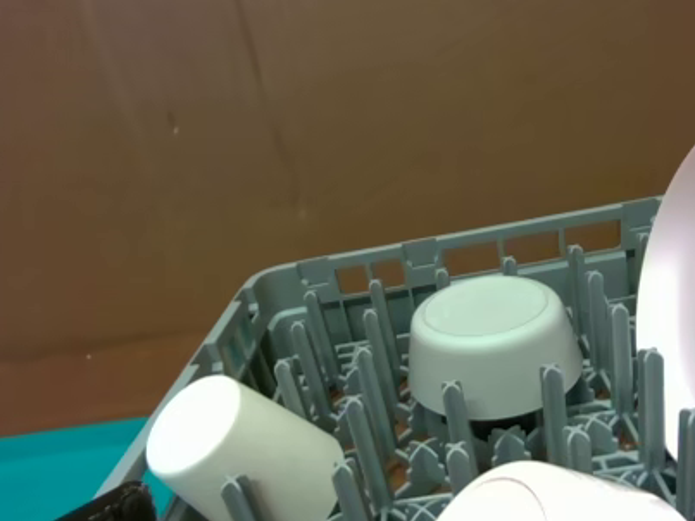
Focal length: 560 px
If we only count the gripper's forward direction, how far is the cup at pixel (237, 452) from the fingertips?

Estimated 14.6 cm.

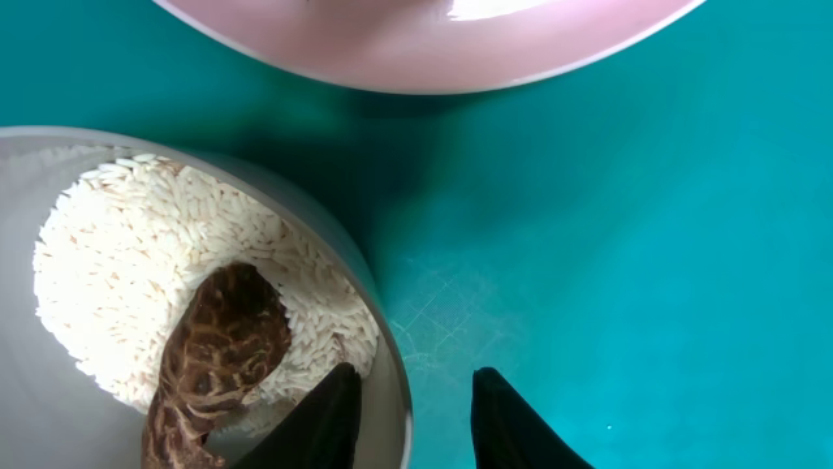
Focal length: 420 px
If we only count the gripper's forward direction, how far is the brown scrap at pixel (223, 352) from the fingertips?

Estimated 0.8 cm.

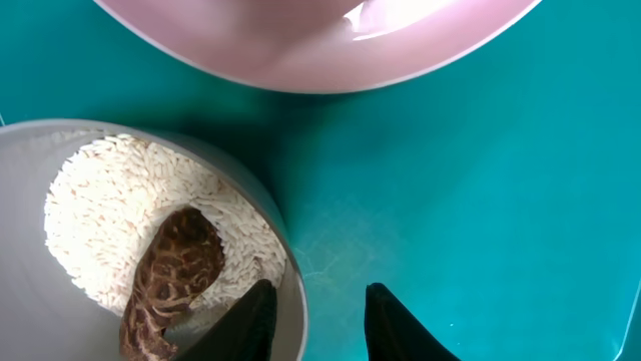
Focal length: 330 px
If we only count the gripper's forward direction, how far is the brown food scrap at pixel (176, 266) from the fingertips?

Estimated 1.8 cm.

